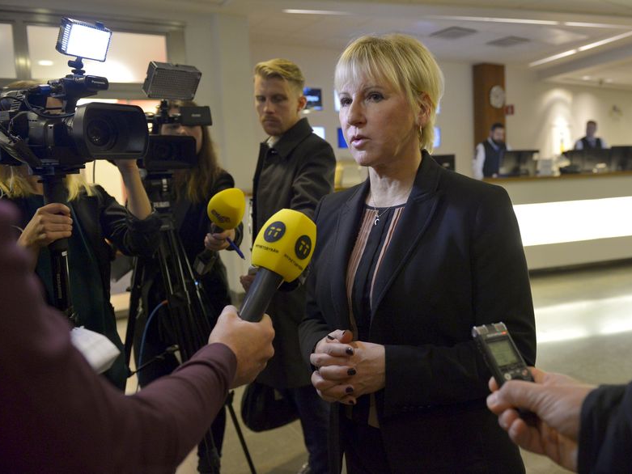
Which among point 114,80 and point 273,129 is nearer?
point 273,129

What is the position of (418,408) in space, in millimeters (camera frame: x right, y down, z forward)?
(208, 347, 1052)

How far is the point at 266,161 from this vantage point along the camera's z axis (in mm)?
2019

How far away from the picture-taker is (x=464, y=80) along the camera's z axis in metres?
9.15

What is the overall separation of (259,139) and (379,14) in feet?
7.60

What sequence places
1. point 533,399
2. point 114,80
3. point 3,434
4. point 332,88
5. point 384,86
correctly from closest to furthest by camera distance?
point 3,434 < point 533,399 < point 384,86 < point 114,80 < point 332,88

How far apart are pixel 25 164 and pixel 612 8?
292 inches

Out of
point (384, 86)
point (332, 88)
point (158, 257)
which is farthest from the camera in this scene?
point (332, 88)

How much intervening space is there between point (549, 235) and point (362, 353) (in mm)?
5216

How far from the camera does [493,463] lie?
1026 millimetres

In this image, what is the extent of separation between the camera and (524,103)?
10.1 m

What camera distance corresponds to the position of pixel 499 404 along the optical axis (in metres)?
0.70

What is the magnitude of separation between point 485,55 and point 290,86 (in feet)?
24.6

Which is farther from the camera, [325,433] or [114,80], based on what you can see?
[114,80]

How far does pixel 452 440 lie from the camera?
1.05m

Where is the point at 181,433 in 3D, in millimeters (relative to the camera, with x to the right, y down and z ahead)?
(-159, 234, 615)

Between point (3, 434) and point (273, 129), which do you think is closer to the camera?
point (3, 434)

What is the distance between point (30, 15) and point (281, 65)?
3699mm

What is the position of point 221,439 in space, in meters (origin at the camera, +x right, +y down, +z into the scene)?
(-0.37, 0.80, 2.04)

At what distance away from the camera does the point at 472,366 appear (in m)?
1.00

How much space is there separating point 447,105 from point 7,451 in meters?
9.29

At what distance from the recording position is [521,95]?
10.0 metres

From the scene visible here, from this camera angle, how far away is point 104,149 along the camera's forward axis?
1.25 meters
